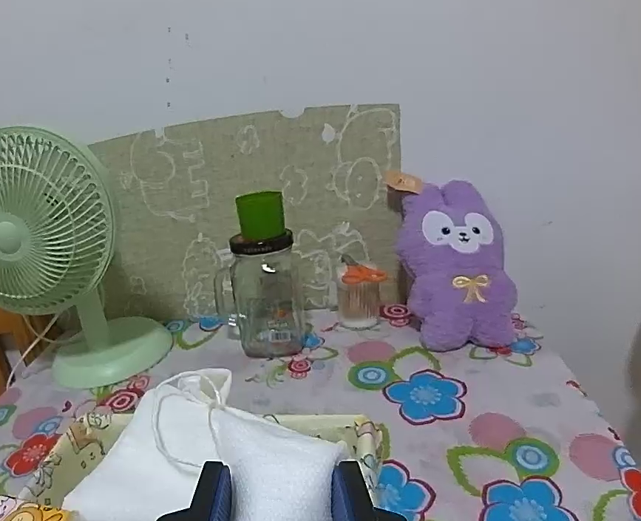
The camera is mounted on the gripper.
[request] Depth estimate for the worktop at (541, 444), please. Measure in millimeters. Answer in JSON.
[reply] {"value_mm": 338}
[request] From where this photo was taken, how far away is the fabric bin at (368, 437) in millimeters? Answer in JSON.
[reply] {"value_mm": 230}
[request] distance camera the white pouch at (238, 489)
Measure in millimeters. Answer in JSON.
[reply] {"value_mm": 111}
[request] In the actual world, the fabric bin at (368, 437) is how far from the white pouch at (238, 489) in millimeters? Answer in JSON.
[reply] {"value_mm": 133}
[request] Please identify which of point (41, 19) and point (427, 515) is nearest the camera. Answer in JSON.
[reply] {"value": "point (427, 515)"}
